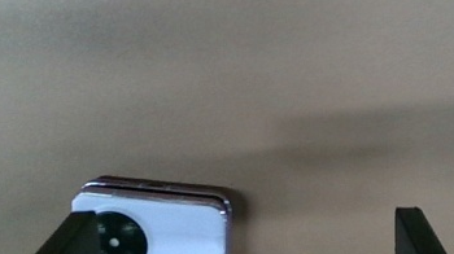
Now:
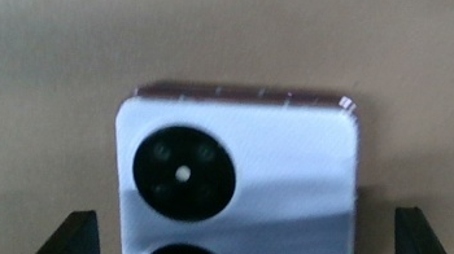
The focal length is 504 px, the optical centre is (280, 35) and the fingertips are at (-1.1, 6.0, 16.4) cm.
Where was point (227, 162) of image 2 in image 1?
[142, 236]
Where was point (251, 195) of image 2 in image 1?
out of view
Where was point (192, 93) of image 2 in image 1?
[122, 189]
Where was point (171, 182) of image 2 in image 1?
[107, 247]
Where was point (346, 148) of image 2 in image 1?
[218, 230]
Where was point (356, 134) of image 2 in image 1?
[224, 222]
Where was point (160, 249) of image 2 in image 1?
out of view
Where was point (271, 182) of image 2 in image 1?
[171, 249]
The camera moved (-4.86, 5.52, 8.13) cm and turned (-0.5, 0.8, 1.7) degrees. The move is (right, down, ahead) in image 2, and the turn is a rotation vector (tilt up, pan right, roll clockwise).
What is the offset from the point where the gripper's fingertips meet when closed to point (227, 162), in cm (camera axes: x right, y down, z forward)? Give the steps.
In image 1: (142, 236)
Lens distortion: small
Corrected for the turn = (142, 236) rotated by (0.5, -0.8, -1.7) degrees = (141, 236)
Disparity in x = 141 - 227 = -86 px
Pixels from centre = 141 - 280 = -139 px
Depth = (focal length * move right - pixels from centre * move ahead) / disparity = (504 * (-4.86) - (-139) * 8.13) / (-86) = (-2449.44 - (-1130.07)) / (-86) = -1319.37 / (-86) = 15.3 cm
Right of the camera = (x - centre x) * depth / focal length = (227 - 280) * 15.3 / 504 = -1.6 cm
Down from the camera = (y - centre y) * depth / focal length = (162 - 35) * 15.3 / 504 = 3.9 cm
From the fingertips = (right, down, depth) - fingertips = (-1.6, 3.9, 15.3) - (-1.1, 6.0, 16.4) = (-0.5, -2.1, -1.1) cm
Between the fingers? no
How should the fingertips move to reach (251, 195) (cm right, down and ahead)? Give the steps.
In image 1: out of view, so can't triangulate
Estimated depth ≈ 15.3 cm
Right of the camera = (x - centre x) * depth / focal length = (251 - 280) * 15.3 / 504 = -0.9 cm
Down from the camera = (y - centre y) * depth / focal length = (195 - 35) * 15.3 / 504 = 4.9 cm
From the fingertips = (right, down, depth) - fingertips = (-0.9, 4.9, 15.3) - (-1.1, 6.0, 16.4) = (0.2, -1.1, -1.1) cm
Between the fingers? maybe
